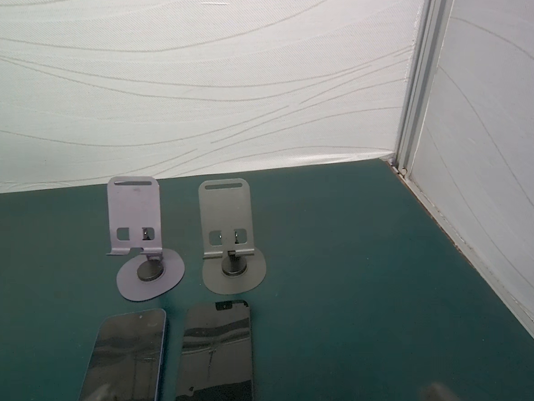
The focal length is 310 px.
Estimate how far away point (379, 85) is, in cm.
56.0
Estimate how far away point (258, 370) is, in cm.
29.8
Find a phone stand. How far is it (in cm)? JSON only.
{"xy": [149, 275], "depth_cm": 39.1}
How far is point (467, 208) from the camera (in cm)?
47.2
